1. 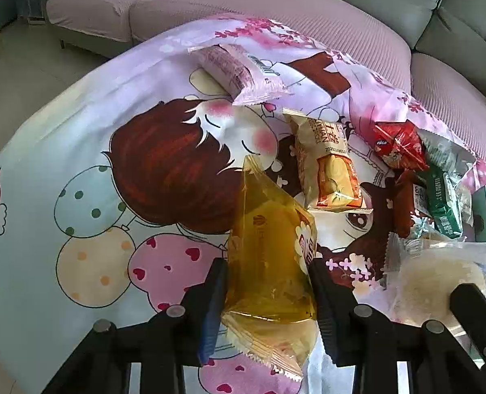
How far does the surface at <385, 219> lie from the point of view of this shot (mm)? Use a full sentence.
From the look of it, the surface at <385, 219> is 203 millimeters from the camera.
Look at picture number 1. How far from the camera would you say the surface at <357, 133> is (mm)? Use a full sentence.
From the lens, the surface at <357, 133> is about 247 millimeters away.
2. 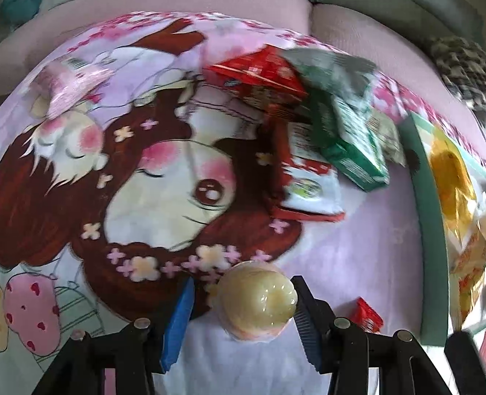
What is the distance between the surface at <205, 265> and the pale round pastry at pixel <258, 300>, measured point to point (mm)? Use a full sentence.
The distance from the surface at <205, 265> to the pale round pastry at pixel <258, 300> is 44 millimeters.
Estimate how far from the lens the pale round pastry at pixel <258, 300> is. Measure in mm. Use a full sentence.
The camera sees the pale round pastry at pixel <258, 300> at a depth of 89 millimeters.
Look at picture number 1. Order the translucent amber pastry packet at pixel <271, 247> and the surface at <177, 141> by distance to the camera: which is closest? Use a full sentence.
The translucent amber pastry packet at pixel <271, 247> and the surface at <177, 141> differ in depth, and the closer of them is the translucent amber pastry packet at pixel <271, 247>.
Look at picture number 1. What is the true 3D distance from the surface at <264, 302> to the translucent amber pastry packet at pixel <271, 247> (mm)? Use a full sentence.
The translucent amber pastry packet at pixel <271, 247> lies at a distance from the surface at <264, 302> of about 24 millimeters.
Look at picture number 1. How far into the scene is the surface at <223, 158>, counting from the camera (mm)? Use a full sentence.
From the look of it, the surface at <223, 158> is 203 millimeters from the camera.
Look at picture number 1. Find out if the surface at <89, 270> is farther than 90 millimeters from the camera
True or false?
true
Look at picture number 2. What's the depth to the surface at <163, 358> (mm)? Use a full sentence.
The camera sees the surface at <163, 358> at a depth of 57 millimeters.
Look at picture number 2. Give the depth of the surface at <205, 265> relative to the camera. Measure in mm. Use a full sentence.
The camera sees the surface at <205, 265> at a depth of 121 millimeters.
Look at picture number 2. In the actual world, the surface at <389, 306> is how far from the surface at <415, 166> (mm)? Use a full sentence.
The estimated distance from the surface at <415, 166> to the surface at <389, 306> is 135 millimeters.
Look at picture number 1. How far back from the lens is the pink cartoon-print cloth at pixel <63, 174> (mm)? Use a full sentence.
The pink cartoon-print cloth at pixel <63, 174> has a depth from the camera of 166 millimeters.
